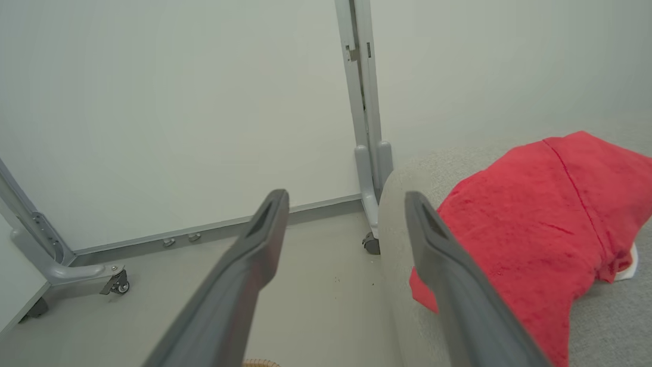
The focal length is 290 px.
By my estimate, the spot at pixel <286, 318> is 67.4 cm from the camera.
Relative to the camera, the spot at pixel <208, 165> sits at a depth of 83.4 cm.
The image puts the spot at pixel <281, 165> at a depth of 85.2 cm.
Between the spot at pixel <96, 256> and the spot at pixel <270, 139>, the one more in the foreground is the spot at pixel <270, 139>.
The spot at pixel <516, 71> has a depth from the camera of 75.4 cm.
The spot at pixel <128, 241> sits 93.8 cm from the camera.
In the real scene, the spot at pixel <270, 139> and the spot at pixel <128, 241> are separated by 57.4 cm, point to point.
The distance from the spot at pixel <208, 165> to the spot at pixel <96, 256> is 54.6 cm.
